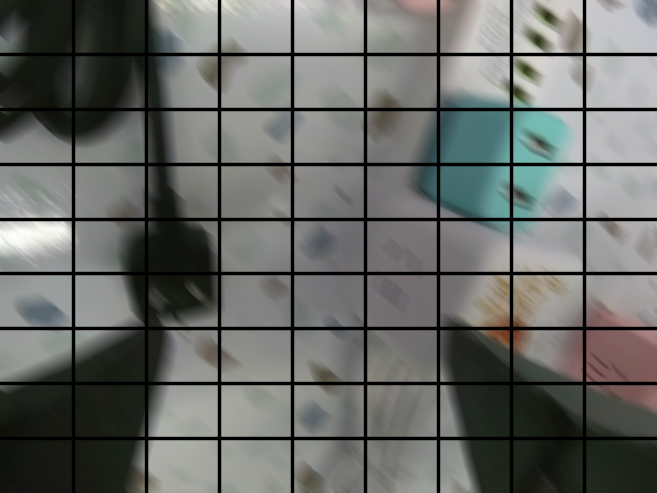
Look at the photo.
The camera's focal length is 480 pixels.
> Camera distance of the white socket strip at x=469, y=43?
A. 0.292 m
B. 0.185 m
B
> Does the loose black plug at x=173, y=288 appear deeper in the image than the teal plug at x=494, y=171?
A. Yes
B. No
A
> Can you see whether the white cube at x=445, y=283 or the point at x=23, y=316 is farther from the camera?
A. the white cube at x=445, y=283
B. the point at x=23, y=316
B
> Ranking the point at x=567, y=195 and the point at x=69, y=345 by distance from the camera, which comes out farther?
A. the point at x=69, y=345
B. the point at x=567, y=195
B
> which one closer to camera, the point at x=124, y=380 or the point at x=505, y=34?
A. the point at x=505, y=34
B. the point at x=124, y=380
B
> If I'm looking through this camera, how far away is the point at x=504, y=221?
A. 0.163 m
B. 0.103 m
A
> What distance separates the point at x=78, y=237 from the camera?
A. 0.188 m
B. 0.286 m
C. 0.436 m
A
